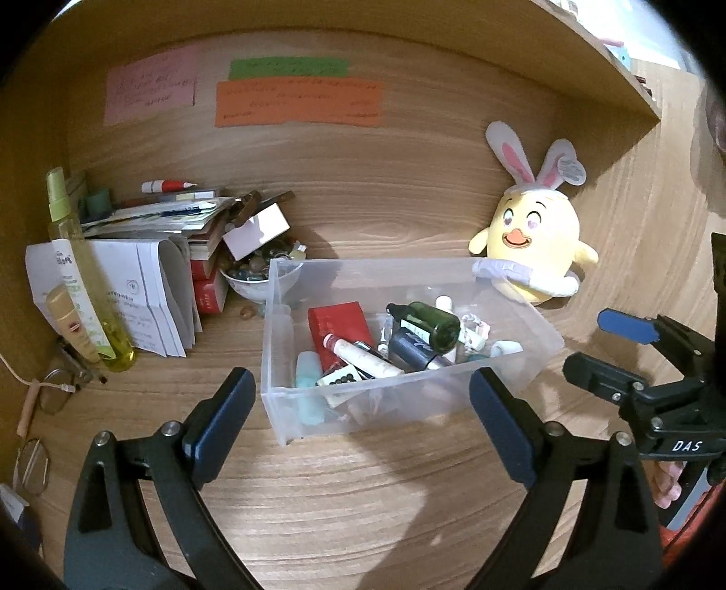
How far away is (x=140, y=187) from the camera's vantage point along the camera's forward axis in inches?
10.50

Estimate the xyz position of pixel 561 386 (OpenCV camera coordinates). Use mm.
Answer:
(235, 109, 255)

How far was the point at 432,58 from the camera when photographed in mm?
268

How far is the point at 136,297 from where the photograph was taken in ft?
0.65

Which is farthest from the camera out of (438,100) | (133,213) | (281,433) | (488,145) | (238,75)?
(488,145)

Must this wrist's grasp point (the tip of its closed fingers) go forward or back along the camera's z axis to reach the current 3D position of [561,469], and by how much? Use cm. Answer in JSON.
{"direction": "back", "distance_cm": 8.4}

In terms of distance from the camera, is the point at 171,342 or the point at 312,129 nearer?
the point at 171,342

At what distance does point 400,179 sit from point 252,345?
0.945ft

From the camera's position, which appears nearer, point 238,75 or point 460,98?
point 238,75

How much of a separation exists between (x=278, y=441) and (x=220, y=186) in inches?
12.04

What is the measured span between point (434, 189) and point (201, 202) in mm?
314

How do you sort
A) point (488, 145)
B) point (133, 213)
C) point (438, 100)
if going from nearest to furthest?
point (133, 213)
point (438, 100)
point (488, 145)

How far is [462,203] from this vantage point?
1.344 ft

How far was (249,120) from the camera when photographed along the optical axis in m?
0.27

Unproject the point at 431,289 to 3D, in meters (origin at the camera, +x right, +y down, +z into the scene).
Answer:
(0.085, -0.006, 0.339)

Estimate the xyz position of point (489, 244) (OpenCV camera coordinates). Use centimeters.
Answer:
(19.8, -7.7, 39.9)

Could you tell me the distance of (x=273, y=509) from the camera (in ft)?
0.48

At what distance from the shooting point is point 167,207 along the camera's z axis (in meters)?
0.22

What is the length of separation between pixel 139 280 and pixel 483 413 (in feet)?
0.89

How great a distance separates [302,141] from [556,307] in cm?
46.3

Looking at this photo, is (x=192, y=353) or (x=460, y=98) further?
(x=460, y=98)

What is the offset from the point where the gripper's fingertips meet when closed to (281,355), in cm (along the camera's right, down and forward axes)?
(-6.6, 1.6, 8.8)

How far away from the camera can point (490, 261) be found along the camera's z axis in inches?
14.13

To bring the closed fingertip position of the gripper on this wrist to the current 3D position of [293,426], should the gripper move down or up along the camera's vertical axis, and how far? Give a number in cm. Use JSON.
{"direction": "down", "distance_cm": 6.1}

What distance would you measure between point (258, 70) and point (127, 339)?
0.35m

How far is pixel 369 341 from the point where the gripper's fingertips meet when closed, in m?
0.14

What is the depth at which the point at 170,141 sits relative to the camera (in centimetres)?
25.3
